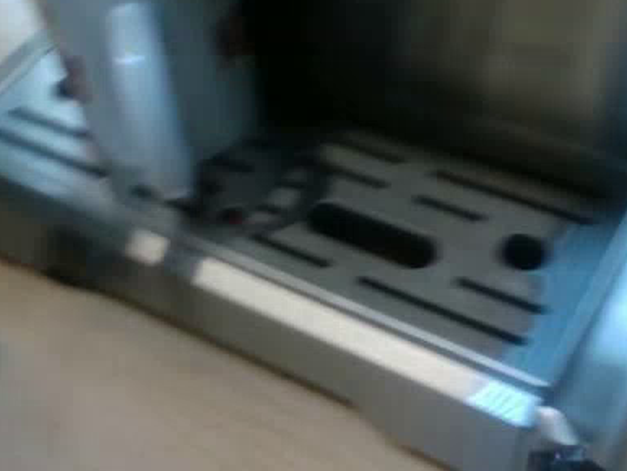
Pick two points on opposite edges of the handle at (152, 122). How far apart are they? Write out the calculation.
True span ≈ 7.6 cm
Endpoints: (125, 5), (171, 198)
Span in the image = √((171 − 125)² + (198 − 5)²) = 198 px
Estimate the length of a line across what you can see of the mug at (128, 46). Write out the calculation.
True span ≈ 7.0 cm
Endpoints: (65, 66), (240, 12)
Span in the image = √((240 − 65)² + (66 − 12)²) = 183 px
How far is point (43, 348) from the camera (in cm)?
43.0
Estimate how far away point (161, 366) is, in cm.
41.8
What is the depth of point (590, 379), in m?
0.335
